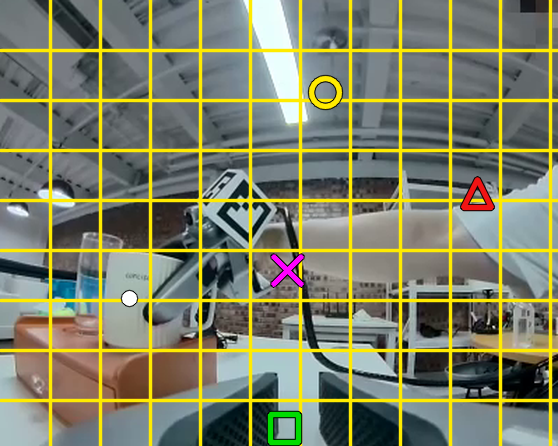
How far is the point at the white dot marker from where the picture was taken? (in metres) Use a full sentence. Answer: The z-distance from the camera to the point at the white dot marker is 0.16 m.
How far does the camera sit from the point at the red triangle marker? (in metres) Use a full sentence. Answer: Relative to the camera, the point at the red triangle marker sits at a depth of 1.47 m.
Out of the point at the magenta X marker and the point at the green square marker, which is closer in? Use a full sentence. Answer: In the depth comparison of the point at the magenta X marker and the point at the green square marker, the closer one is the point at the green square marker.
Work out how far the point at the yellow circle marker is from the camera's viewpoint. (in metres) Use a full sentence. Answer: The z-distance from the camera to the point at the yellow circle marker is 2.17 m.
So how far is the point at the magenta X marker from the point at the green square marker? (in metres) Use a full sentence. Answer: The real-world distance between the point at the magenta X marker and the point at the green square marker is approximately 2.20 m.
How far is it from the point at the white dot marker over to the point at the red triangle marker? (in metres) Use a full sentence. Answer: The real-world distance between the point at the white dot marker and the point at the red triangle marker is approximately 2.33 m.
